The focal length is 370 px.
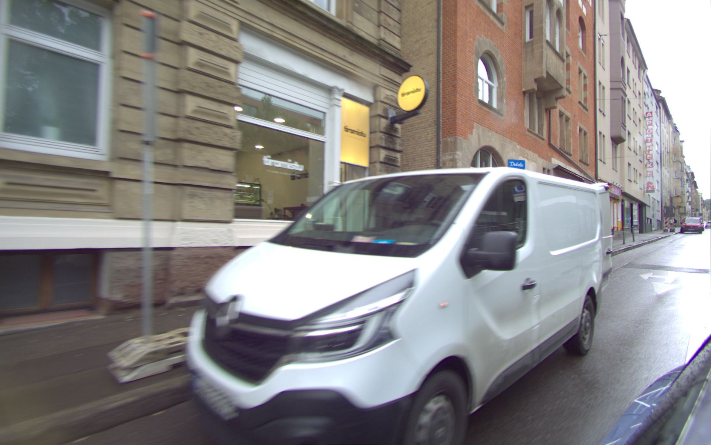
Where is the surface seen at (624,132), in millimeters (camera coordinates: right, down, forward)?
(21048, -6295, 28238)

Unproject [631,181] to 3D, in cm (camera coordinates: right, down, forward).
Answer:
(2386, -303, 3128)

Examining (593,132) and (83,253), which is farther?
(593,132)

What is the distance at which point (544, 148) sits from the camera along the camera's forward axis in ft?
55.7

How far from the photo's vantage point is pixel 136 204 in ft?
16.5

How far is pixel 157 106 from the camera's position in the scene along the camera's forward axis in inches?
122

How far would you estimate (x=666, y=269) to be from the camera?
425 inches

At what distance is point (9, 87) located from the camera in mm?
4457

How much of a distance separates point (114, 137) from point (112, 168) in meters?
0.41

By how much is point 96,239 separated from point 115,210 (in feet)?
1.36

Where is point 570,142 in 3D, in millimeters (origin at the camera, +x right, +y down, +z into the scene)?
(12183, -4031, 20371)

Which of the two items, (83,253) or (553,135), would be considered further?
(553,135)

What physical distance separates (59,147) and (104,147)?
50 cm

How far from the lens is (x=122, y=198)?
4.89 metres

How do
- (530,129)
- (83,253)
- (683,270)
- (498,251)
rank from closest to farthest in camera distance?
(498,251) → (83,253) → (683,270) → (530,129)

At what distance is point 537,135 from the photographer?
16.3m

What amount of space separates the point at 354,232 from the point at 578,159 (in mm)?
22363

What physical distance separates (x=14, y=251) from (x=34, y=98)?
1840mm

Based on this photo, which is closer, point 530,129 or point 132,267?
point 132,267

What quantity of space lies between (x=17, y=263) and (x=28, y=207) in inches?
28.8

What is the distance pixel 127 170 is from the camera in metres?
4.96

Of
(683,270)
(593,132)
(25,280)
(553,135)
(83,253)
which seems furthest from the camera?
(593,132)

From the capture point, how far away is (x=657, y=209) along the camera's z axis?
157ft
